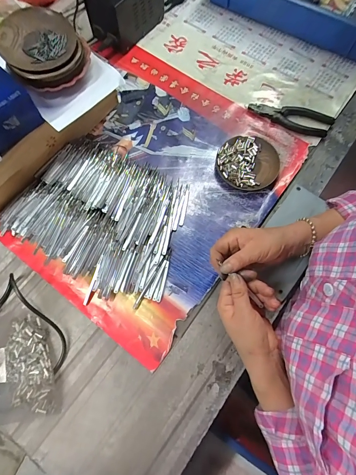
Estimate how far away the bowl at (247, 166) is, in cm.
54.0
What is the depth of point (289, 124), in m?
0.569
